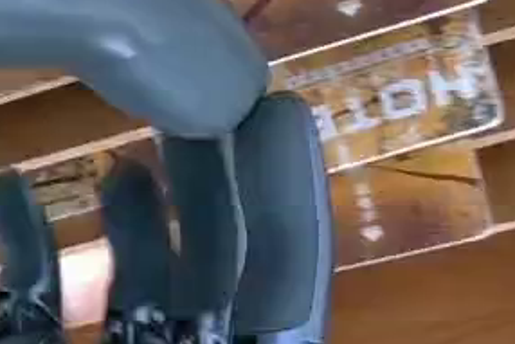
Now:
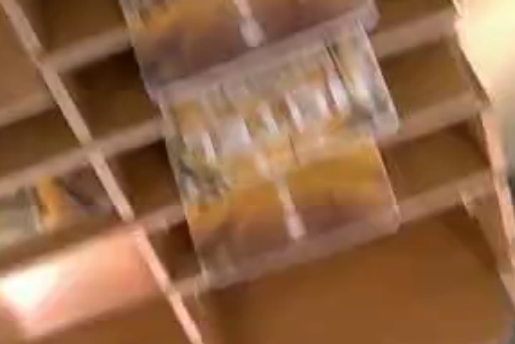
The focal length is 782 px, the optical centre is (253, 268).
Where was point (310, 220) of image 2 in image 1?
[389, 230]
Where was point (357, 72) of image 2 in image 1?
[463, 67]
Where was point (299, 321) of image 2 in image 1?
[362, 340]
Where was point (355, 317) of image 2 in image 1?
[424, 343]
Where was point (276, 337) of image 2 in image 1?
out of view
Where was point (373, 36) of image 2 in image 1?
[486, 29]
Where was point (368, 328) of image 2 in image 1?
out of view
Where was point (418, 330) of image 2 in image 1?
out of view
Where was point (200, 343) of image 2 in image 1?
out of view
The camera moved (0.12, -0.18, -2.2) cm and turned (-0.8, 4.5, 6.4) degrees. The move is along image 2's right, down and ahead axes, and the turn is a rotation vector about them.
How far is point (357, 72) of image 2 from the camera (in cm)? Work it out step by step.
Same point in image 1: (463, 67)
Lens distortion: small
Without the rotation = (463, 67) rotated by (0.8, -4.5, -6.4) degrees = (375, 40)
Shift in y = 40 - 72 = -32 px
Pixels from centre = 40 - 268 = -228 px
Depth = (focal length * move down - pixels from centre * move ahead) / shift = (782 * (-0.18) - (-228) * (-2.2)) / (-32) = (-140.76 - 501.6) / (-32) = -642.36 / (-32) = 20.1 cm
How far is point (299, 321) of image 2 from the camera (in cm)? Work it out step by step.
Same point in image 1: (362, 340)
Lens distortion: small
Without the rotation = (362, 340) rotated by (0.8, -4.5, -6.4) degrees = (307, 319)
Shift in x = 307 - 299 = 8 px, too small to triangulate
Depth by eye ~ 27.7 cm
